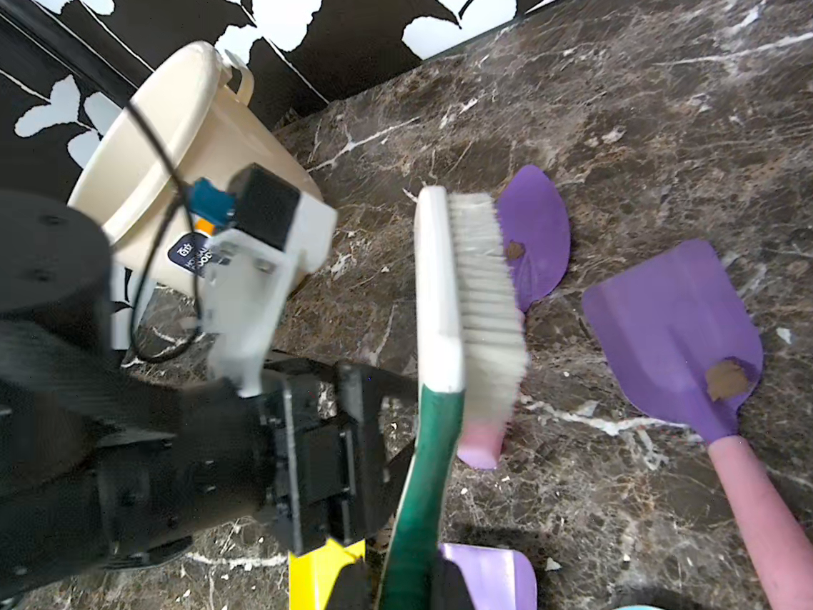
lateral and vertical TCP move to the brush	1.8 cm right, then 1.4 cm up.
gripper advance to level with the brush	3.8 cm.
